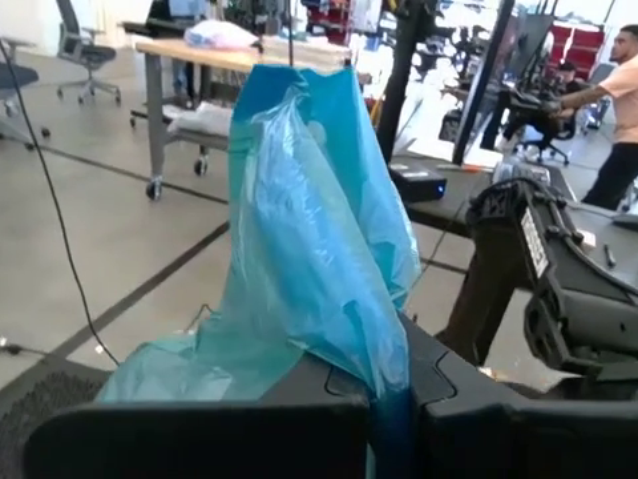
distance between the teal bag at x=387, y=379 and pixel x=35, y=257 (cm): 267
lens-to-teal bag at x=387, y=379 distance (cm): 7
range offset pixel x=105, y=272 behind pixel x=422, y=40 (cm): 131
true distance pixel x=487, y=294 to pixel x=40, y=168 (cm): 354
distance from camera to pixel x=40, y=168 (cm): 321
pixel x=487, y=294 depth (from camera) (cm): 58
